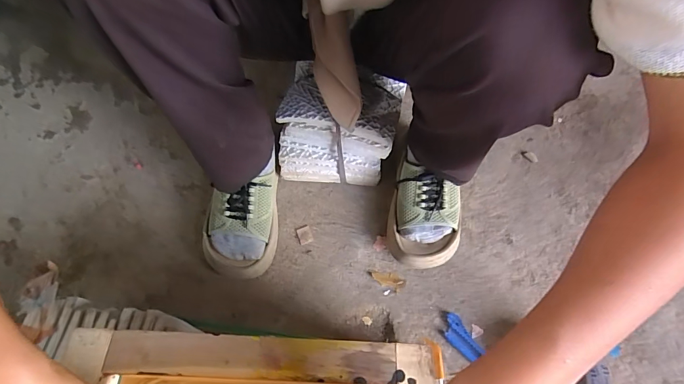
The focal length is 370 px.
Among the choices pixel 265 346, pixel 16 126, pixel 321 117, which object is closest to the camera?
pixel 265 346

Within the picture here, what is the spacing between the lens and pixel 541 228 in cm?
58.2

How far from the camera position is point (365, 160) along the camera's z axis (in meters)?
0.565

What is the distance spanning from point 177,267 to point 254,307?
0.421 feet

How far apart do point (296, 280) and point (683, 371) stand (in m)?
0.518

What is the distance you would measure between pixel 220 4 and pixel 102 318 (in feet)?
1.051

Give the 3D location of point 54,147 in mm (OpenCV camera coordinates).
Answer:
(-490, -77, 640)

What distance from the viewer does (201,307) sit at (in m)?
0.518

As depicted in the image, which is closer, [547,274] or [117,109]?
[547,274]

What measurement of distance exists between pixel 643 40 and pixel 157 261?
57.4cm

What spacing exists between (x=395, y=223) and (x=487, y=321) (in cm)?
18.3

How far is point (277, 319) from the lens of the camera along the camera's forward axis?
20.01 inches

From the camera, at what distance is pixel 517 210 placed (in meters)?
0.597

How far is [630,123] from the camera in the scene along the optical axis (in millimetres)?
685

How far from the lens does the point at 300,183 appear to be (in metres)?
0.604

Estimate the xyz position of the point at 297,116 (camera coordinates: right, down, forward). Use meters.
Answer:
(-0.062, -0.106, 0.524)

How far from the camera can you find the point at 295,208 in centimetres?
58.4

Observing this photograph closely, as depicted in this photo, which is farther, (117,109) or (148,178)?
(117,109)

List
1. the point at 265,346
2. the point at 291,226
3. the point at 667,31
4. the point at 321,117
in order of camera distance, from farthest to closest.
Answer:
1. the point at 291,226
2. the point at 321,117
3. the point at 265,346
4. the point at 667,31

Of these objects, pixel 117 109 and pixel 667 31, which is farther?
pixel 117 109

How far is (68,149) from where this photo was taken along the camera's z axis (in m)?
0.636

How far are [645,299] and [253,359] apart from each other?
0.280 metres

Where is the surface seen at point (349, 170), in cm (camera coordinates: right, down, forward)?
(1.2, -3.3, 58.2)
